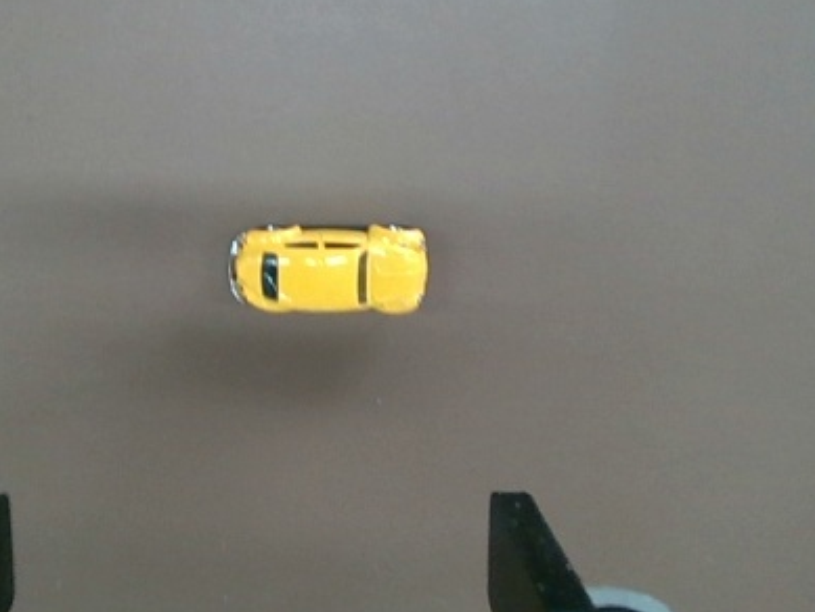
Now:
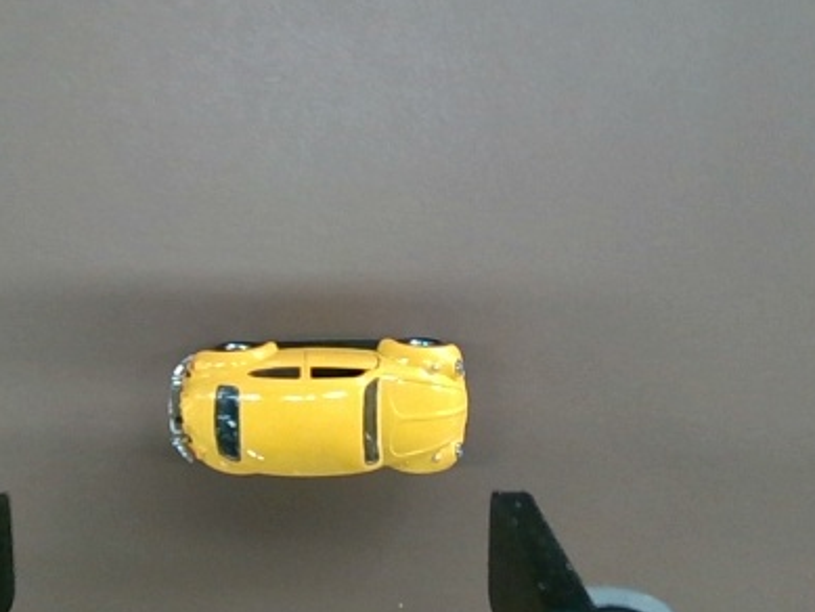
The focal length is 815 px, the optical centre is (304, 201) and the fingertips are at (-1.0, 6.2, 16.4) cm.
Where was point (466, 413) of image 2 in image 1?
[426, 275]
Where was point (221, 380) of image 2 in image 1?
[265, 249]
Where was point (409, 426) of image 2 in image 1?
[387, 281]
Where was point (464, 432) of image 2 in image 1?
[424, 287]
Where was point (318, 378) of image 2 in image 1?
[328, 249]
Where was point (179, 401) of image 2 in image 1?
[235, 264]
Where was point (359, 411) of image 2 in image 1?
[354, 271]
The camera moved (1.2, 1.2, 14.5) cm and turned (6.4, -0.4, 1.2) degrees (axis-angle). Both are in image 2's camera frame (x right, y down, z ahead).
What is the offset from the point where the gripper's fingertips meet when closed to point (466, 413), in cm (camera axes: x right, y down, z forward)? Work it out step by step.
Match in image 1: (426, 275)
Lens distortion: small
With the camera's turn undone = (426, 275) rotated by (-6.4, 0.4, -1.2) degrees = (436, 366)
Disparity in y = 366 - 413 = -47 px
Pixels from centre = 366 - 201 = 165 px
Depth = (focal length * move down - pixels from centre * move ahead) / disparity = (815 * 1.2 - 165 * 14.5) / (-47) = (978 - 2392.5) / (-47) = -1414.5 / (-47) = 30.1 cm
Right of the camera = (x - centre x) * depth / focal length = (466 - 304) * 30.1 / 815 = 6.0 cm
Down from the camera = (y - centre y) * depth / focal length = (413 - 201) * 30.1 / 815 = 7.8 cm
Offset = (right, down, depth) - fingertips = (6.0, 7.8, 30.1) - (-1.0, 6.2, 16.4) = (7.0, 1.6, 13.7) cm
Would the fingertips close on that exact spot? no
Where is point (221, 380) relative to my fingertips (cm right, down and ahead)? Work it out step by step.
Match in image 1: (265, 249)
Lens distortion: small
With the camera's turn undone = (265, 249) rotated by (-6.4, 0.4, -1.2) degrees = (272, 342)
Disparity in x = 272 - 221 = 51 px
Pixels from centre = 272 - 304 = -32 px
Depth = (focal length * move right - pixels from centre * move ahead) / disparity = (815 * 1.2 - (-32) * 14.5) / 51 = (978 - (-464)) / 51 = 1442 / 51 = 28.3 cm
Right of the camera = (x - centre x) * depth / focal length = (221 - 304) * 28.3 / 815 = -2.9 cm
Down from the camera = (y - centre y) * depth / focal length = (380 - 201) * 28.3 / 815 = 6.2 cm
Offset = (right, down, depth) - fingertips = (-2.9, 6.2, 28.3) - (-1.0, 6.2, 16.4) = (-1.9, 0.0, 11.9) cm
Would the fingertips close on that exact spot? no
